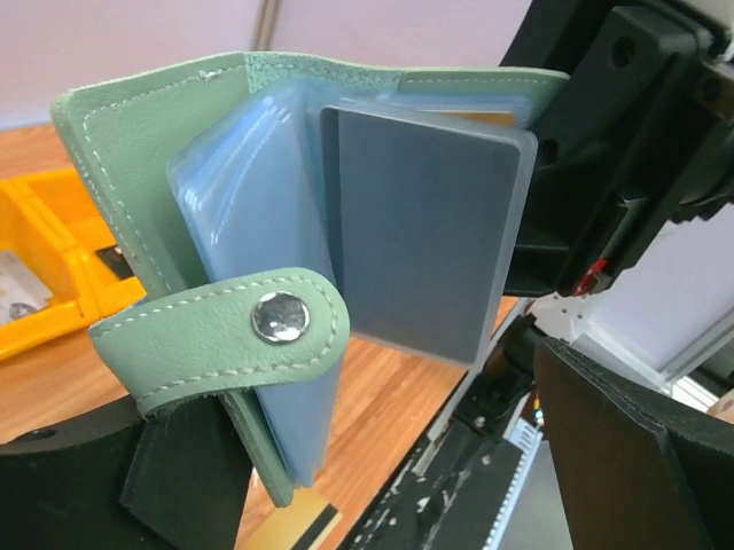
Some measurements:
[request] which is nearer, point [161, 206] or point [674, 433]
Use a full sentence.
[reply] Weighing point [161, 206] against point [674, 433] for camera distance, the nearer is point [674, 433].
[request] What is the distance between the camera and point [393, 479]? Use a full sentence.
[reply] Looking through the camera, point [393, 479] is about 543 mm away.
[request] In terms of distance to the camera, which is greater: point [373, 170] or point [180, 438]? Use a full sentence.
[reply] Of point [373, 170] and point [180, 438], the one farther from the camera is point [373, 170].
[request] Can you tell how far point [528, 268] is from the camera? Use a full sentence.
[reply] The camera is separated from point [528, 268] by 187 mm.
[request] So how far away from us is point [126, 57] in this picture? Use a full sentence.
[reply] The camera's distance to point [126, 57] comes out to 830 mm.
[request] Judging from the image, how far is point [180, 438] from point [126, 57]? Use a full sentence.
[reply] Measured in 3D, the distance from point [180, 438] to point [126, 57] is 904 mm.
